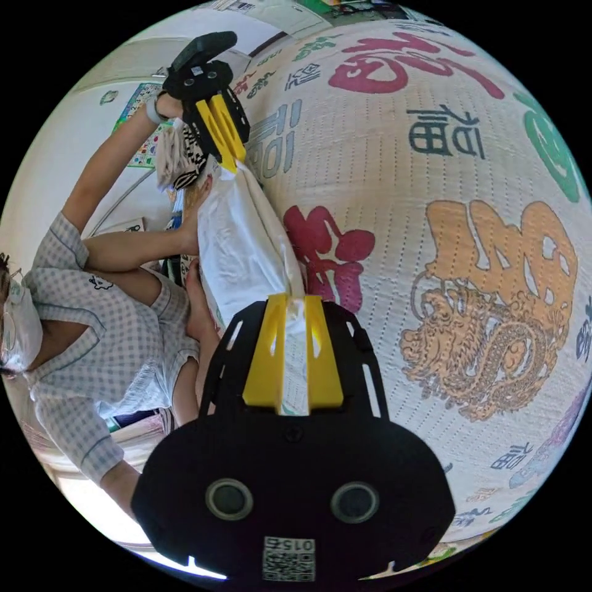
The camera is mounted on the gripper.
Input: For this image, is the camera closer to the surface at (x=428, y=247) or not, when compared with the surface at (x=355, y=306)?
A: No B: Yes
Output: B: Yes
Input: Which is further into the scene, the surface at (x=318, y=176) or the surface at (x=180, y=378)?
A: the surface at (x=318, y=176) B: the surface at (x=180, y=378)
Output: B: the surface at (x=180, y=378)
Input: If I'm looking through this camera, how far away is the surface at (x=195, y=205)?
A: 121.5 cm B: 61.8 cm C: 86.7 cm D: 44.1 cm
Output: D: 44.1 cm
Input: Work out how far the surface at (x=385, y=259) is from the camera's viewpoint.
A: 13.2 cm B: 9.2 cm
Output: A: 13.2 cm
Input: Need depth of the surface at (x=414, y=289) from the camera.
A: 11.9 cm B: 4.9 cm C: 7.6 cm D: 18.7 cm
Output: A: 11.9 cm
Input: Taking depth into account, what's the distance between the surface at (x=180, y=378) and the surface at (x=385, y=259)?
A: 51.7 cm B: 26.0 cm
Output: A: 51.7 cm
